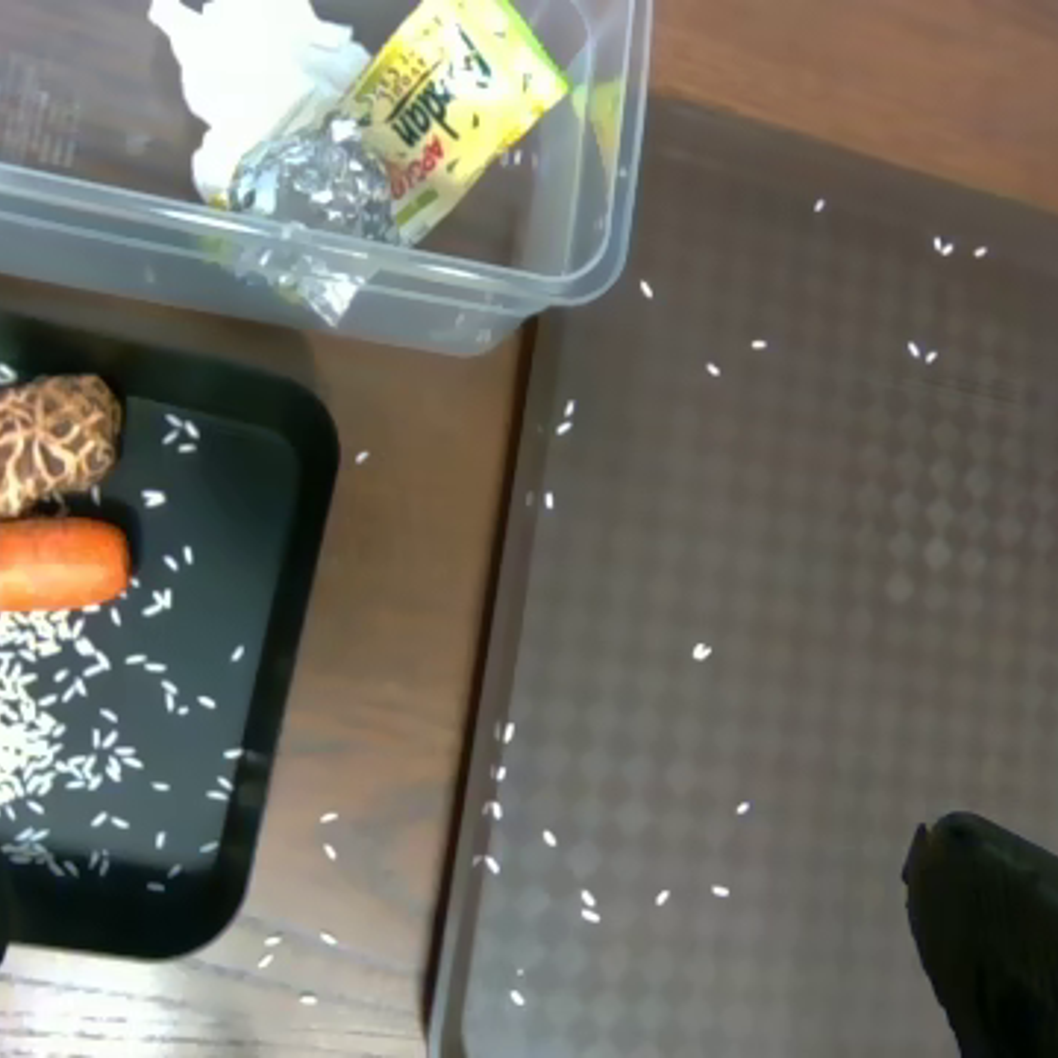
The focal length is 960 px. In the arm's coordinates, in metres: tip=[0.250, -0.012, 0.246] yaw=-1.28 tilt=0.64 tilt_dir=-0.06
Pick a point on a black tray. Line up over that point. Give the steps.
Black tray: pixel (251, 489)
Spot straight below the gripper: (285, 720)
Offset right in the image ~ -0.015 m
Offset up in the image ~ 0.081 m
Image right, in the arm's axes = (cos(yaw), sin(yaw)) = (cos(-1.28), sin(-1.28)) = (0.287, -0.958)
Image up, in the arm's axes = (-sin(yaw), cos(yaw)) = (0.958, 0.287)
Move = offset right * image right + offset up * image up = -0.015 * (0.287, -0.958) + 0.081 * (0.958, 0.287) = (0.073, 0.038) m
Target = tip + move = (0.250, -0.012) + (0.073, 0.038) = (0.323, 0.026) m
Length of the move = sqrt(0.073**2 + 0.038**2) = 0.082 m
Lined up before the move (within 0.02 m)? 0.082 >= 0.02, so no
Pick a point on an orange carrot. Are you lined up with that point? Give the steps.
Orange carrot: pixel (48, 562)
Spot straight below the gripper: (285, 720)
Offset right in the image ~ -0.077 m
Offset up in the image ~ 0.050 m
Image right, in the arm's axes = (cos(yaw), sin(yaw)) = (cos(-1.28), sin(-1.28)) = (0.287, -0.958)
Image up, in the arm's axes = (-sin(yaw), cos(yaw)) = (0.958, 0.287)
Move = offset right * image right + offset up * image up = -0.077 * (0.287, -0.958) + 0.050 * (0.958, 0.287) = (0.026, 0.088) m
Target = tip + move = (0.250, -0.012) + (0.026, 0.088) = (0.276, 0.076) m
Length of the move = sqrt(0.026**2 + 0.088**2) = 0.092 m
Lined up (within 0.02 m)? 0.092 >= 0.02, so no
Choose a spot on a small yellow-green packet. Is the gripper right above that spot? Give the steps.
Small yellow-green packet: pixel (459, 86)
Spot straight below the gripper: (285, 720)
Offset right in the image ~ 0.050 m
Offset up in the image ~ 0.220 m
Image right, in the arm's axes = (cos(yaw), sin(yaw)) = (cos(-1.28), sin(-1.28)) = (0.287, -0.958)
Image up, in the arm's axes = (-sin(yaw), cos(yaw)) = (0.958, 0.287)
Move = offset right * image right + offset up * image up = 0.050 * (0.287, -0.958) + 0.220 * (0.958, 0.287) = (0.225, 0.015) m
Target = tip + move = (0.250, -0.012) + (0.225, 0.015) = (0.475, 0.003) m
Length of the move = sqrt(0.225**2 + 0.015**2) = 0.225 m
Lined up (within 0.02 m)? 0.225 >= 0.02, so no
